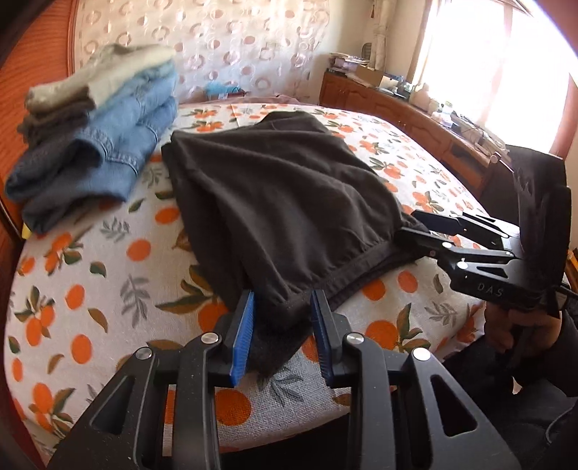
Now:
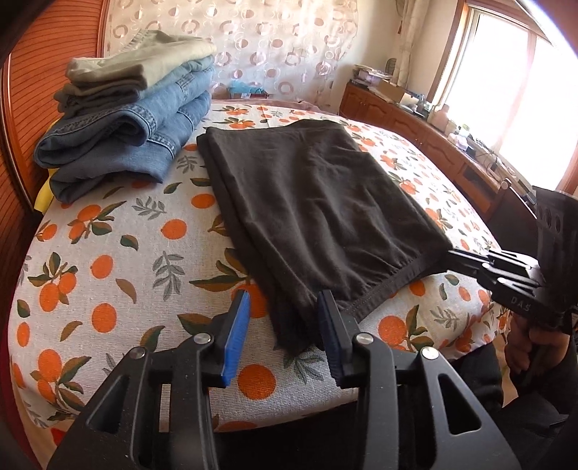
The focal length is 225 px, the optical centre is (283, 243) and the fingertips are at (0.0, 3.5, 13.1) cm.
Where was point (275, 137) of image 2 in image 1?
[243, 135]
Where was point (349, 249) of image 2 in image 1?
[328, 243]
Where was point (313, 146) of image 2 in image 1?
[283, 139]
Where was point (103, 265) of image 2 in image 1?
[76, 295]
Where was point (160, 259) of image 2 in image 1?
[127, 284]
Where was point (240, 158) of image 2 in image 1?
[207, 162]
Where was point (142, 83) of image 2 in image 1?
[90, 104]
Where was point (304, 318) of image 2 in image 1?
[279, 330]
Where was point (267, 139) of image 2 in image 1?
[235, 139]
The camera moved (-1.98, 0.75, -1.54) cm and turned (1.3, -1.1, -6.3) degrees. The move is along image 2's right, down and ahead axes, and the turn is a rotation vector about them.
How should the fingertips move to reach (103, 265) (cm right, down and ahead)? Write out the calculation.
Same point in image 1: (76, 295)
Lens distortion: too large to triangulate
Depth by eye ≈ 12.3 cm
Right of the camera ≈ -13.0 cm
Down from the camera ≈ 1.6 cm
From the fingertips = (right, down, depth) - fingertips = (-13.0, 1.6, 12.3) - (0.0, 3.5, 13.1) = (-13.0, -1.9, -0.8) cm
Is that point where the fingertips would close? no
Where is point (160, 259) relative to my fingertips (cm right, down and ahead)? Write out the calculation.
Same point in image 1: (127, 284)
Lens distortion: too large to triangulate
Depth by eye ≈ 13.9 cm
Right of the camera ≈ -8.5 cm
Down from the camera ≈ 1.1 cm
From the fingertips = (right, down, depth) - fingertips = (-8.5, 1.1, 13.9) - (0.0, 3.5, 13.1) = (-8.5, -2.4, 0.8) cm
Is that point where the fingertips would close? no
